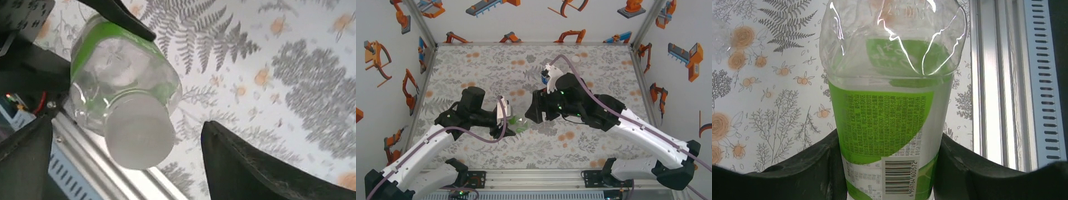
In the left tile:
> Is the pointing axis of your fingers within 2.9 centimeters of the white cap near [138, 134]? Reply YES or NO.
YES
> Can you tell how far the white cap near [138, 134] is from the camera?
roughly 16.1 centimeters
